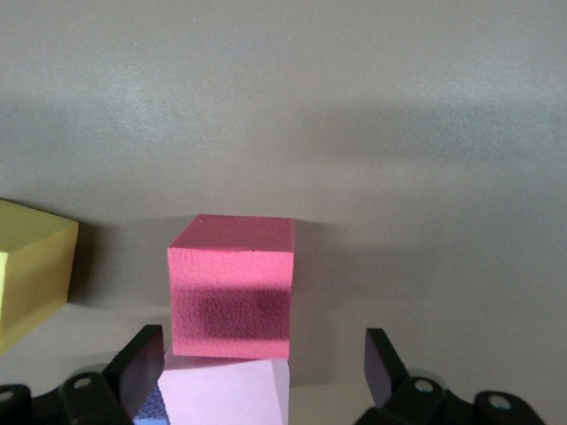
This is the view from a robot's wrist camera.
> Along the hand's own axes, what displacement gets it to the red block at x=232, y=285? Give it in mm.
Left by 16mm, up by 28mm, forward by 7mm
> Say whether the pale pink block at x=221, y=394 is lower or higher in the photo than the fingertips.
Lower
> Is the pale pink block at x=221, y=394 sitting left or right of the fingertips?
Left
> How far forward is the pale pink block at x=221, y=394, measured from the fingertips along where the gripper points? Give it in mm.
18mm
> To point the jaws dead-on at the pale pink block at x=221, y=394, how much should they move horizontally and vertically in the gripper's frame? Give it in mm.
Left by 25mm, down by 36mm
